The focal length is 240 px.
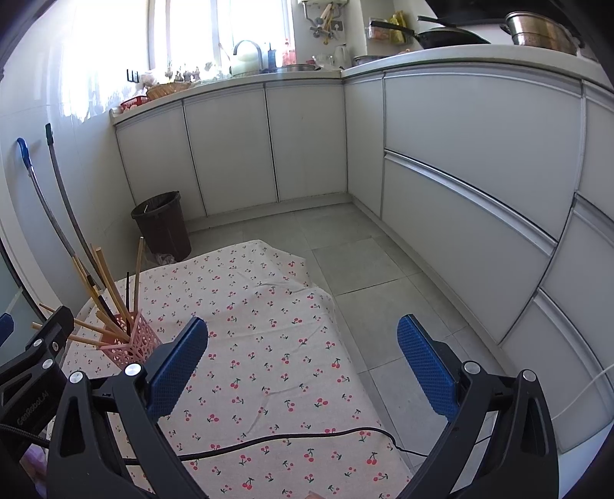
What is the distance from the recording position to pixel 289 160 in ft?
3.830

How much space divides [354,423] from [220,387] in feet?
0.648

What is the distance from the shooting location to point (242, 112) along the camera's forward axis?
970 millimetres

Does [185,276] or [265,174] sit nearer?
[185,276]

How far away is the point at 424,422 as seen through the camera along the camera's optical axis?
405mm

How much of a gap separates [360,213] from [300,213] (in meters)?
0.345

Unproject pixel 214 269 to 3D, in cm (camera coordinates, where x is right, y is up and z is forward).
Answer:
(-20.6, -3.7, 52.6)

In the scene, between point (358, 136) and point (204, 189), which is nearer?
point (358, 136)

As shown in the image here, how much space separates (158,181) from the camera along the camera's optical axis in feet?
3.407

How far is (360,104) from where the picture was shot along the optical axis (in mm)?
904

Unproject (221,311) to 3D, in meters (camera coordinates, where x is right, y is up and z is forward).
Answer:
(-0.151, -0.107, 0.412)

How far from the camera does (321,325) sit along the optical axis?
386 mm

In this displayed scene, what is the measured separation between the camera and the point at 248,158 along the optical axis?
1.110 metres

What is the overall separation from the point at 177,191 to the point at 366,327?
1.025 metres

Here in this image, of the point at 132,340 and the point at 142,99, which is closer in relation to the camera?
the point at 132,340

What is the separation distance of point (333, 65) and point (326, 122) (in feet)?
1.920

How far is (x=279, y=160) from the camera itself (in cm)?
115.8

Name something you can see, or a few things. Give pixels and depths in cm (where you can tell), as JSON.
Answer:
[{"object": "black cable", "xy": [288, 437]}, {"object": "cloth", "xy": [269, 345], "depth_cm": 35.9}]
